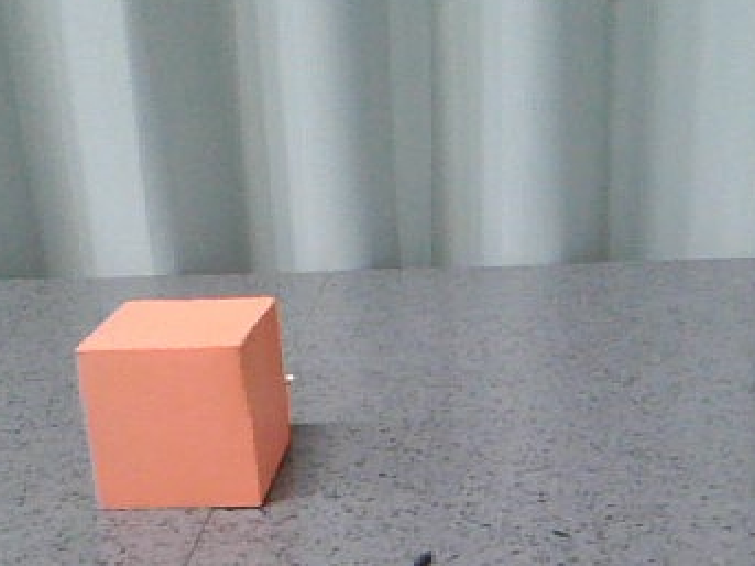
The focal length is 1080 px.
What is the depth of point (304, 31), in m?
0.658
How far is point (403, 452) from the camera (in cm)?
43.2
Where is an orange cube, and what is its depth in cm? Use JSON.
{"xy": [181, 401], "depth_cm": 38.2}
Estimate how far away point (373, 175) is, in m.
0.697
